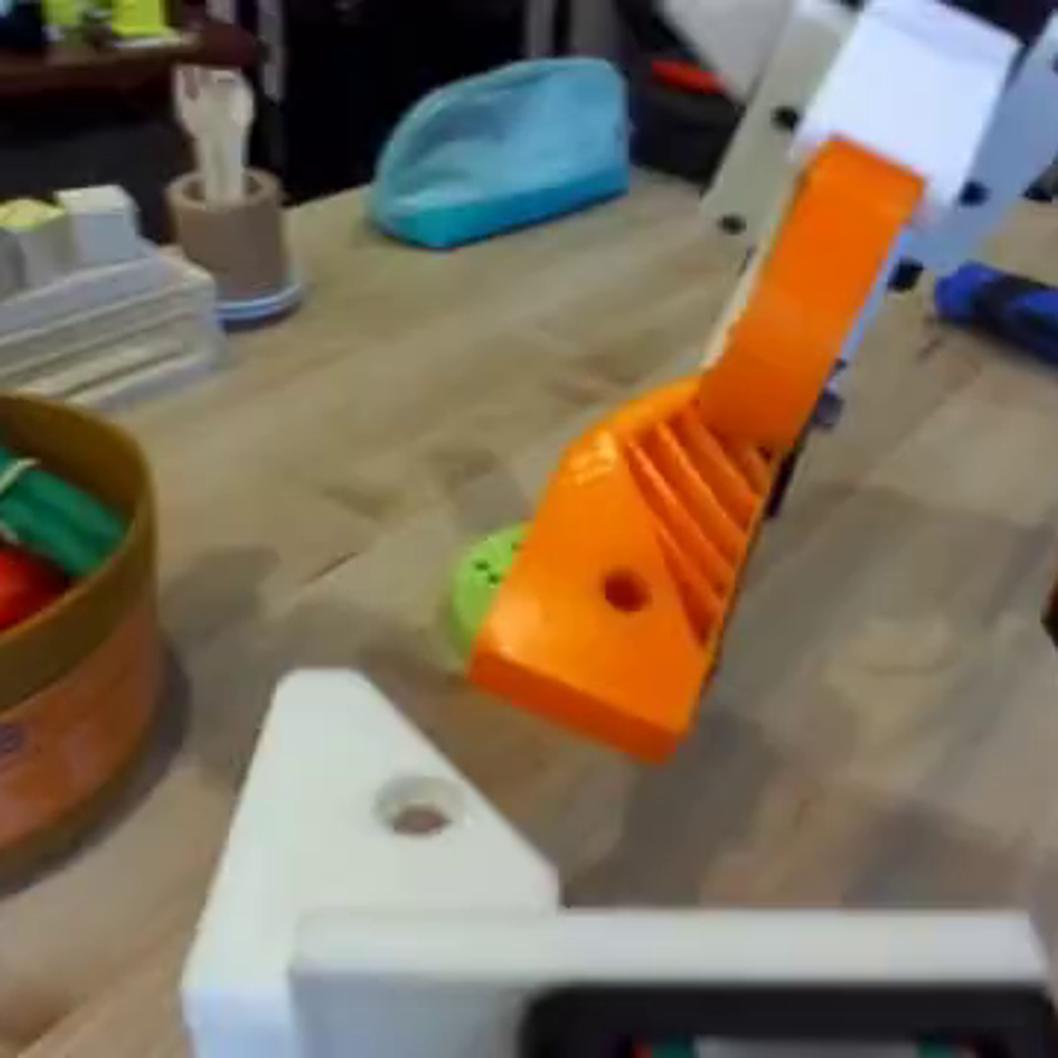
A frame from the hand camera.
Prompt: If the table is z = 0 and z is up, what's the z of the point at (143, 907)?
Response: 0.000 m

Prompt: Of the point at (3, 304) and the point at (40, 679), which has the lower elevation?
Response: The point at (3, 304)

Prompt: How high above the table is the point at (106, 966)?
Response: 0.000 m

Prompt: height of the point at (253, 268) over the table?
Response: 0.032 m

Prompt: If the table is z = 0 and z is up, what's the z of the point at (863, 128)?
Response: 0.231 m

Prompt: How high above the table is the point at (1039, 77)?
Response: 0.236 m

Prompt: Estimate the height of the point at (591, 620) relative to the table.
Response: 0.169 m

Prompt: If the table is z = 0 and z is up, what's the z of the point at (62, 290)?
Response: 0.052 m

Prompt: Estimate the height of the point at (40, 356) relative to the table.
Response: 0.027 m

